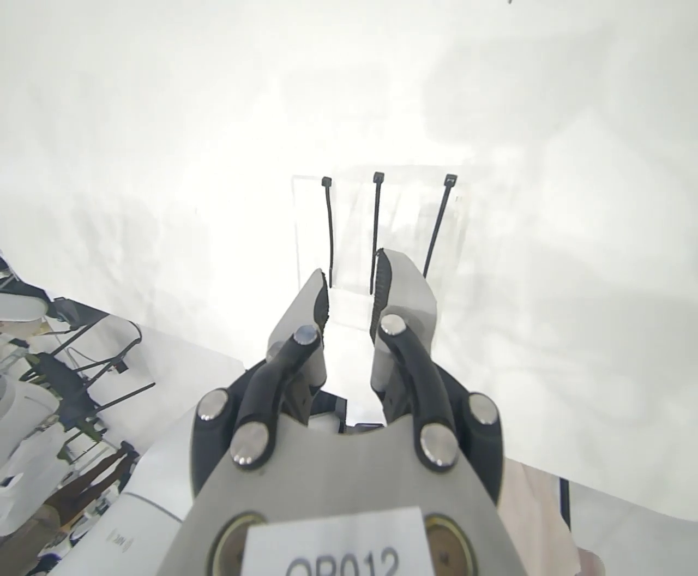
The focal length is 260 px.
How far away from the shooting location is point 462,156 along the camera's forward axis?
0.140 metres

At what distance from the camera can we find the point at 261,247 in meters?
0.217

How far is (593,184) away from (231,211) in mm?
246

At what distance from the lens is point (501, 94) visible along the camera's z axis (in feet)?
0.406

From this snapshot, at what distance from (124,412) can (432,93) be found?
4.437 metres

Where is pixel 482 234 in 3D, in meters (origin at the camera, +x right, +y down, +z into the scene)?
(0.078, -0.025, 0.151)

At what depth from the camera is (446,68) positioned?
0.127 meters

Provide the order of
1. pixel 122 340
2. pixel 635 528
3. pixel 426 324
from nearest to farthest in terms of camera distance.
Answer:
1. pixel 426 324
2. pixel 635 528
3. pixel 122 340

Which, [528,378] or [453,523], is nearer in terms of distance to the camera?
[453,523]

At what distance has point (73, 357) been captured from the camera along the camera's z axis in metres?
2.539

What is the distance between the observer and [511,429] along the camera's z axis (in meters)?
0.194

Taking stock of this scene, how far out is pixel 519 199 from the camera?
0.138 meters

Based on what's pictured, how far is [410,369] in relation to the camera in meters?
0.075

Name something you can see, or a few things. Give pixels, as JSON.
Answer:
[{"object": "outer ties", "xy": [330, 229]}, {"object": "clear holder", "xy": [349, 219]}]

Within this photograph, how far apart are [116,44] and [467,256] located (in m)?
0.319

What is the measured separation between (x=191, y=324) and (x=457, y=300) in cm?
31.2

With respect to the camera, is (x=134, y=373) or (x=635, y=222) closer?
(x=635, y=222)

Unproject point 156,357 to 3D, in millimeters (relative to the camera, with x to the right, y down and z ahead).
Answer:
(-1743, 719, 2126)
